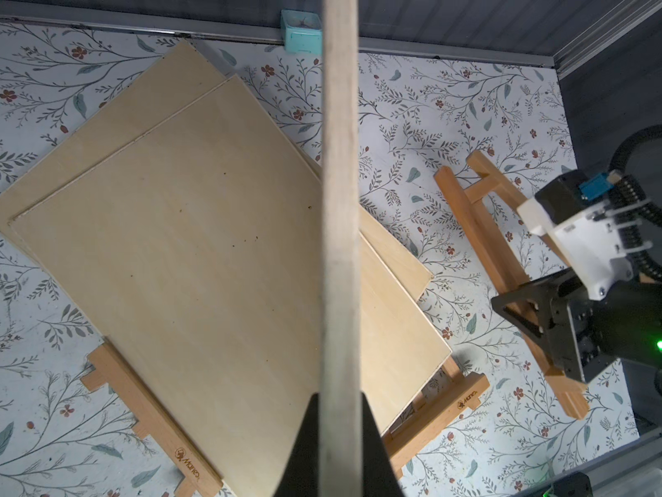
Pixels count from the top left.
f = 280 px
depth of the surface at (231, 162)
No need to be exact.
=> Roughly 35 centimeters
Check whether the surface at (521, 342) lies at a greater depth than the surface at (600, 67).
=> Nope
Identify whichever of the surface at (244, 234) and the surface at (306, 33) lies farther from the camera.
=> The surface at (306, 33)
